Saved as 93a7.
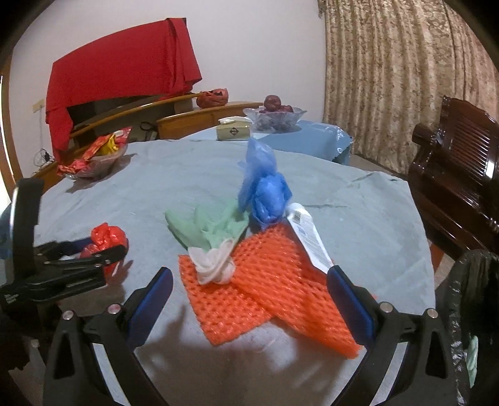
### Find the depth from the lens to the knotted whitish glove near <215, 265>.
From the lens, the knotted whitish glove near <215, 265> is about 5.6 inches away.

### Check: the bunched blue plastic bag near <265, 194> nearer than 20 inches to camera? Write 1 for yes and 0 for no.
1

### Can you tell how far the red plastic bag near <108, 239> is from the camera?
The camera's distance to the red plastic bag near <108, 239> comes out to 7.7 inches.

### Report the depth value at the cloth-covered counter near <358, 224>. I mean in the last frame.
The camera's distance to the cloth-covered counter near <358, 224> comes out to 9.5 inches.

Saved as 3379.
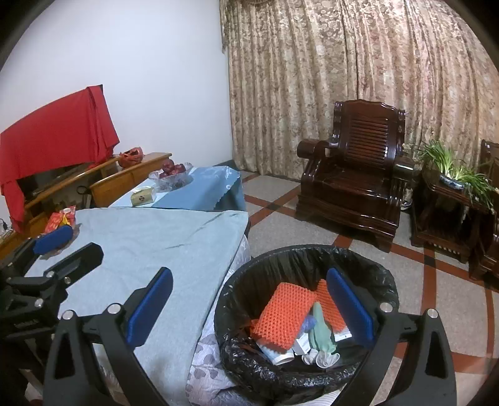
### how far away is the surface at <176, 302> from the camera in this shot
From the lens, the surface at <176, 302> is about 14.2 inches away.

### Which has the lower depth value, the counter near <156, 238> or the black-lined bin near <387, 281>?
Weighing the counter near <156, 238> against the black-lined bin near <387, 281> for camera distance, the nearer is the black-lined bin.

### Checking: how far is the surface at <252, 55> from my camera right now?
In this image, the depth of the surface at <252, 55> is roughly 74.6 inches.

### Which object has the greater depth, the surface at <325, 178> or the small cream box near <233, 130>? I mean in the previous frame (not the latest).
Ranking the surface at <325, 178> and the small cream box near <233, 130> by depth, the farther comes out as the small cream box near <233, 130>.

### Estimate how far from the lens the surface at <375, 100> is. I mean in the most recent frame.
The z-distance from the camera to the surface at <375, 100> is 50.1 inches.

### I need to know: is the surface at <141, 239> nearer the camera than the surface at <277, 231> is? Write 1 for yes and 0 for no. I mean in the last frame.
1

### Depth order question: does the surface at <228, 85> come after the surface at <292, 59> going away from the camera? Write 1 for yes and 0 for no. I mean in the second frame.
1

